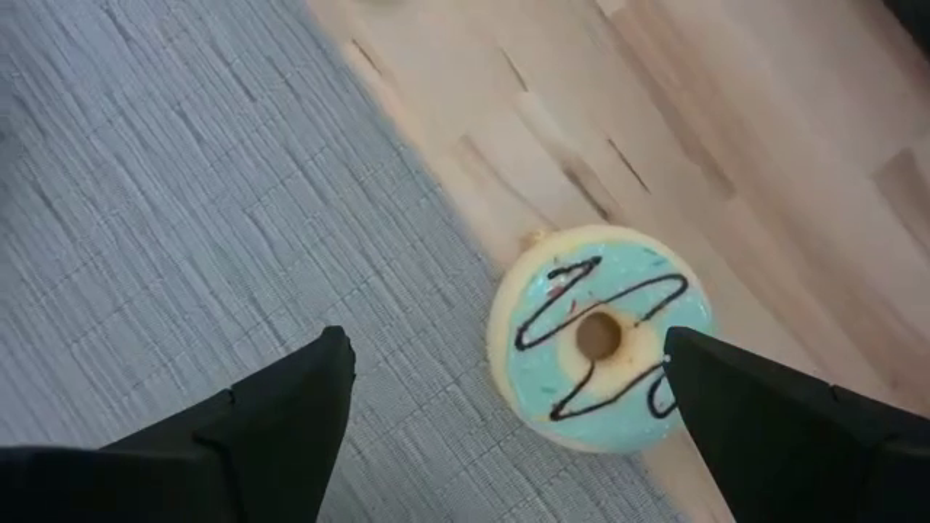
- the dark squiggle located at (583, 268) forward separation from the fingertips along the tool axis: 0.059 metres
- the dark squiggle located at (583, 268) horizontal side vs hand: right
